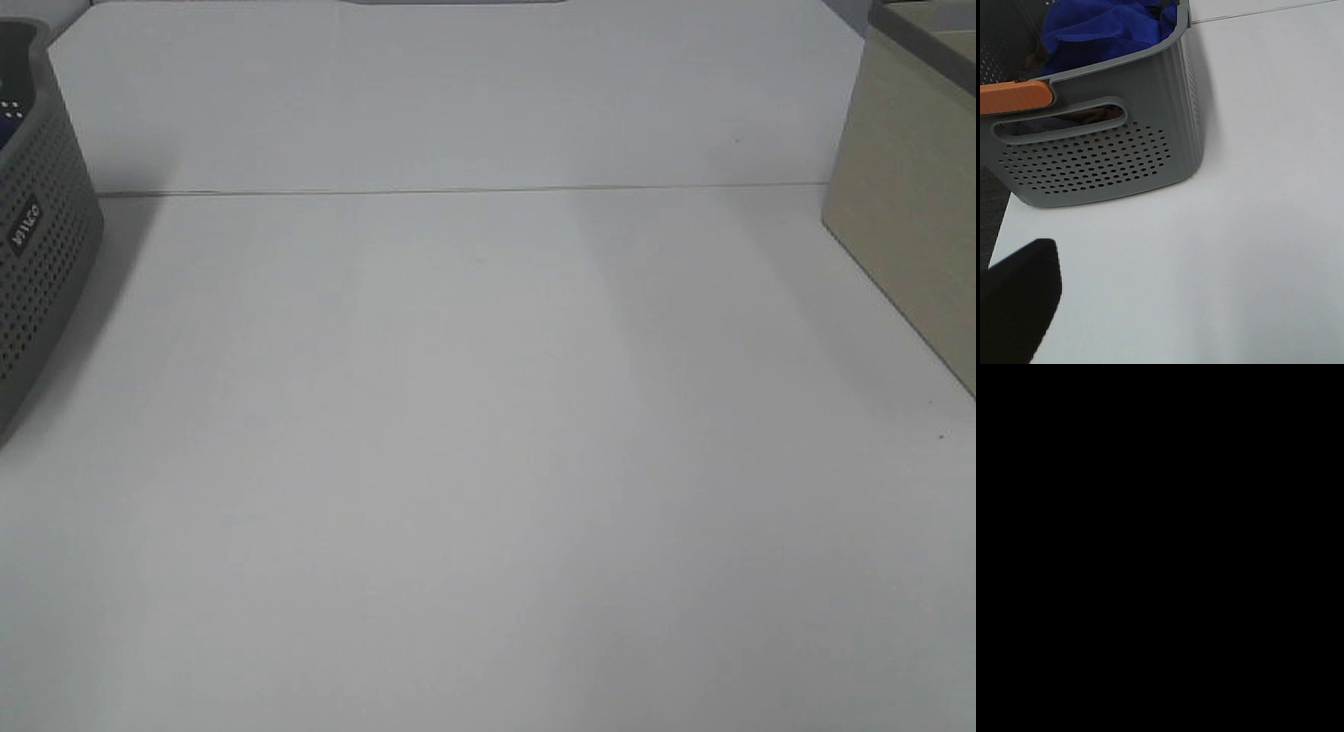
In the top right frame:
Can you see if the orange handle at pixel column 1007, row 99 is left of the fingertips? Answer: Yes.
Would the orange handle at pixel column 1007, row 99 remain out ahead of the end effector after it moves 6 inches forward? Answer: Yes.
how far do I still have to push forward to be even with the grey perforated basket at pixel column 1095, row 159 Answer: The grey perforated basket at pixel column 1095, row 159 is 10.3 inches ahead.
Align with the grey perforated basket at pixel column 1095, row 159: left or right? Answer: Hmm, left.
